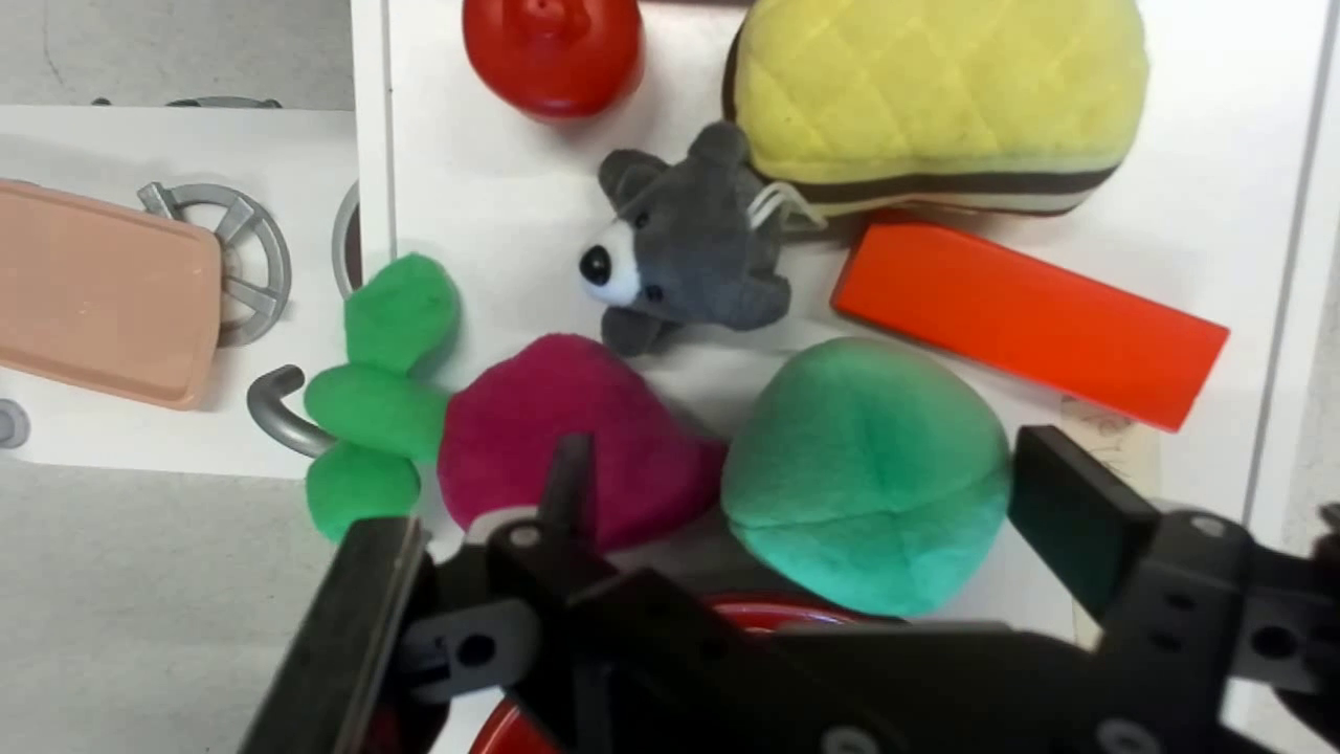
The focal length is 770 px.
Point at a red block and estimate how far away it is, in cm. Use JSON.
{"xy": [1031, 319], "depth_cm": 19.4}
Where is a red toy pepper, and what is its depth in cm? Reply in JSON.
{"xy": [556, 51], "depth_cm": 16.3}
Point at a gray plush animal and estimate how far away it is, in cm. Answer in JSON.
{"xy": [697, 246], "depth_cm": 16.1}
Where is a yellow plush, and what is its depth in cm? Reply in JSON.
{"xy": [942, 89], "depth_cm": 15.4}
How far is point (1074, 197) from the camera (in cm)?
16.9
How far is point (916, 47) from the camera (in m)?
0.154
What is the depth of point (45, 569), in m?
1.226
